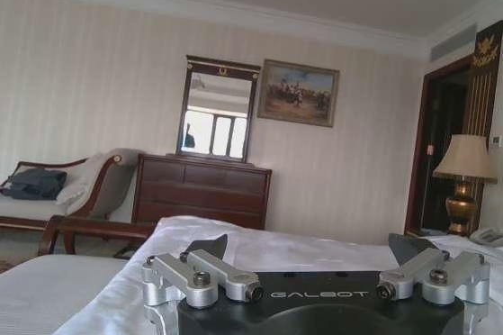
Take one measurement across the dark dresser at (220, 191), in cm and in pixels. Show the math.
Actual span ~ 113.1 cm
Edge pixels: (136, 187), (267, 194)
Span in pixels = sqrt((267 - 136)**2 + (194 - 187)**2) = 131 px
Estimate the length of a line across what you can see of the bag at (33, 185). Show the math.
Actual span ~ 27.2 cm
Edge pixels: (33, 168), (33, 200)
Span in pixels = 200 - 168 = 32 px
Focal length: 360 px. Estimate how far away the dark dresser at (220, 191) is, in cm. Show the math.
Distance from the camera = focal length * actual span / span in pixels = 360 * 113.1 / 131 = 310.8 cm
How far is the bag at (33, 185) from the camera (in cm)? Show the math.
Distance from the camera = focal length * actual span / span in pixels = 360 * 27.2 / 32 = 306.0 cm
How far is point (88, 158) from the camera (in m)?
3.376
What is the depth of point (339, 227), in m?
3.774
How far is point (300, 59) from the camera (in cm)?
371.1
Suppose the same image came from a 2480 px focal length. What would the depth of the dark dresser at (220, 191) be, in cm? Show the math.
Distance from the camera = focal length * actual span / span in pixels = 2480 * 113.1 / 131 = 2141.1 cm
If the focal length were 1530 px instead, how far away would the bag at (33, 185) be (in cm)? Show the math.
Distance from the camera = focal length * actual span / span in pixels = 1530 * 27.2 / 32 = 1300.5 cm
